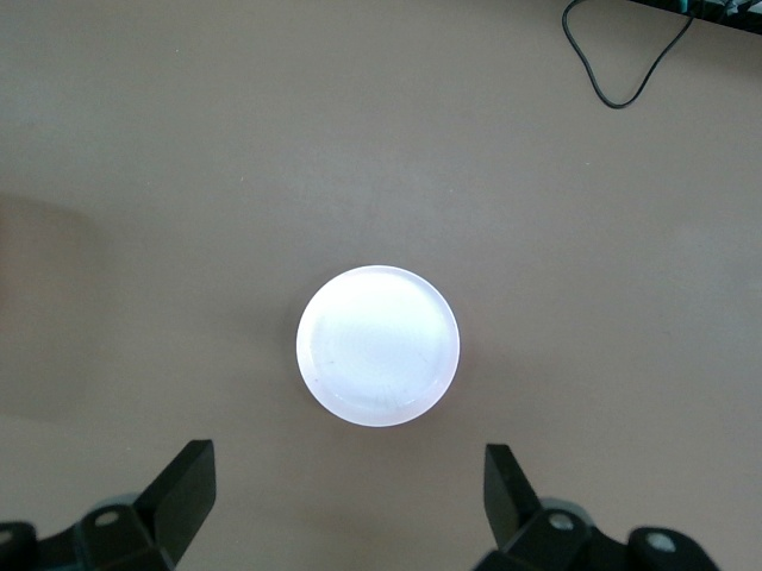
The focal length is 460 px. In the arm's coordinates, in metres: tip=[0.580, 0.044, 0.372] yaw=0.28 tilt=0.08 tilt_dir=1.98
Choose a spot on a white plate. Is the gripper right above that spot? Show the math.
White plate: pixel (376, 338)
Spot straight below the gripper: (375, 326)
Gap right in the picture ≈ 0.002 m
Gap up in the picture ≈ -0.013 m
Picture right, in the arm's axes = (cos(yaw), sin(yaw)) = (cos(0.28), sin(0.28)) = (0.961, 0.276)
Picture up, in the arm's axes = (-sin(yaw), cos(yaw)) = (-0.276, 0.961)
Move = gap right × picture right + gap up × picture up = 0.002 × (0.961, 0.276) + (-0.013) × (-0.276, 0.961) = (0.006, -0.012) m
New position = tip + move = (0.580, 0.044) + (0.006, -0.012) = (0.586, 0.032) m
Distance to move = √(0.006² + (-0.012)²) = 0.013 m
Lined up (within 0.02 m)? 0.013 < 0.02, so yes
